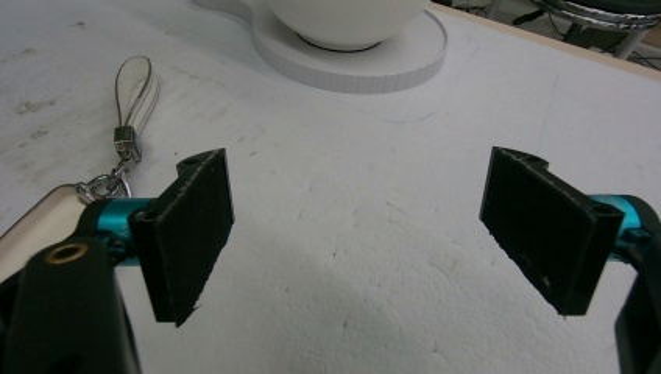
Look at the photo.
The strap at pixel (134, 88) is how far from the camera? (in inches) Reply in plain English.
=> The range from the camera to the strap at pixel (134, 88) is 8.5 inches.
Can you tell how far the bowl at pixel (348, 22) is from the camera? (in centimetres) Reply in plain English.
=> In camera coordinates, the bowl at pixel (348, 22) has a depth of 22.4 centimetres.
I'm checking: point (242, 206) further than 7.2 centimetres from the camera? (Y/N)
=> Y
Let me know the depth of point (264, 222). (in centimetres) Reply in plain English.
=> Along the camera's viewing axis, point (264, 222) is 17.0 centimetres out.
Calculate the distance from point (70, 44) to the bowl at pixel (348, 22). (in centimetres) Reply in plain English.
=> A string stretched from point (70, 44) to the bowl at pixel (348, 22) would measure 21.9 centimetres.
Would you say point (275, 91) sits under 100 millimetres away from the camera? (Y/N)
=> N
